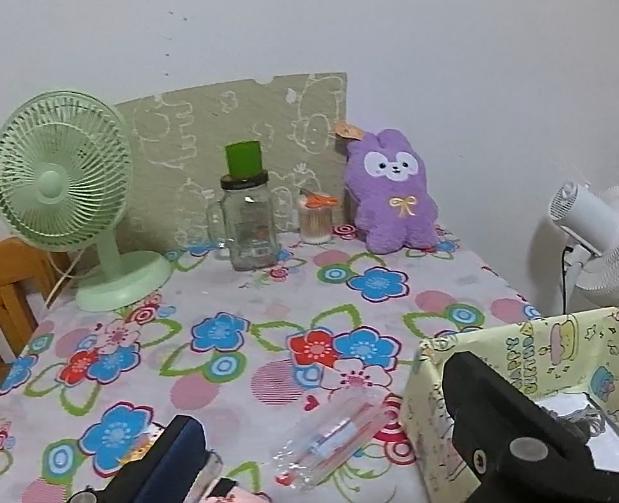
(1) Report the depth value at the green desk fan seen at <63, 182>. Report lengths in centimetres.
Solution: 41.0 centimetres
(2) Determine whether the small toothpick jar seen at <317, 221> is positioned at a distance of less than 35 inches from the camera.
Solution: yes
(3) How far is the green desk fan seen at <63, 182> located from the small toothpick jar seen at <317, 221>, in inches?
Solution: 15.7 inches
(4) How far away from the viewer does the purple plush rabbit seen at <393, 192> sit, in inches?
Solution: 23.7 inches
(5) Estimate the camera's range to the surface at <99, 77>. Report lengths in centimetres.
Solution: 56.6 centimetres
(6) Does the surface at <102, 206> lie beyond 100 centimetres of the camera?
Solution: no
